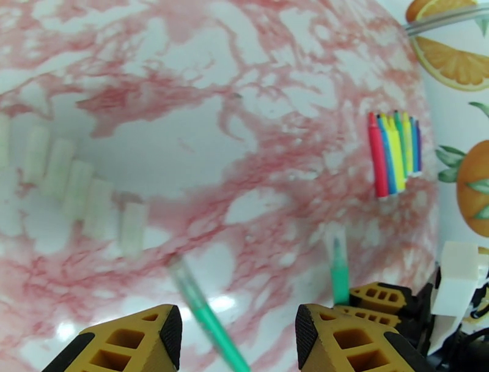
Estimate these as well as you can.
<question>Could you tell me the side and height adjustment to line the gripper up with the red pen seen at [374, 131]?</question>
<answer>Right: 0.182 metres, up: 0.012 metres</answer>
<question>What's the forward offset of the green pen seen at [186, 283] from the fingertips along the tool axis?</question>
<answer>0.071 metres</answer>
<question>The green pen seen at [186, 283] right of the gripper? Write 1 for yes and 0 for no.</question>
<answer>0</answer>
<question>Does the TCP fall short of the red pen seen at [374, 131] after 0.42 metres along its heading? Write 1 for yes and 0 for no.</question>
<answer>0</answer>
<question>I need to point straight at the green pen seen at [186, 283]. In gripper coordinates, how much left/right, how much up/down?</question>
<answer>Left: 0.041 metres, down: 0.061 metres</answer>
